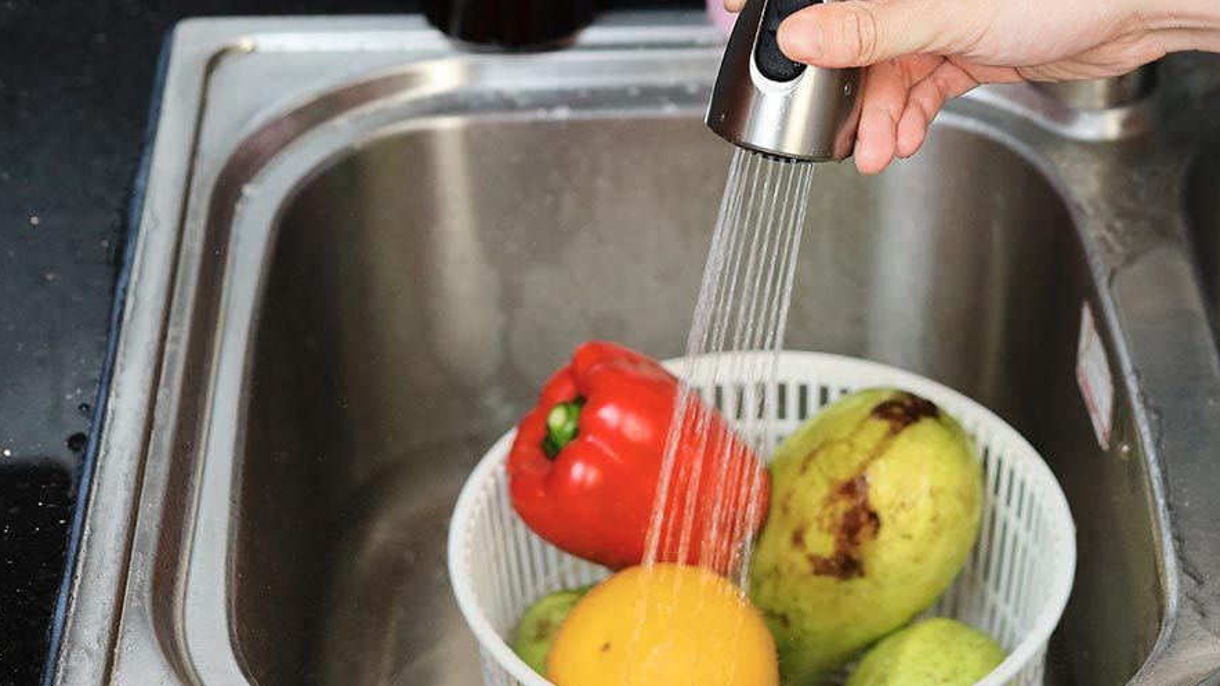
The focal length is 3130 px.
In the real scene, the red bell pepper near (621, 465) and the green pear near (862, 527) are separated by 9.2 centimetres, point to point.
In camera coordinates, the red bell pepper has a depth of 114.8 centimetres.
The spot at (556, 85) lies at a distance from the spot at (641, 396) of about 19.5 centimetres.
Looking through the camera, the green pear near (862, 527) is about 114.4 centimetres away.
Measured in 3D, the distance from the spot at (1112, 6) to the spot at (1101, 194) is 15.9 centimetres.
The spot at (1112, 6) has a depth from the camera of 112.3 centimetres.
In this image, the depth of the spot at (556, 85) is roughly 131.6 centimetres.
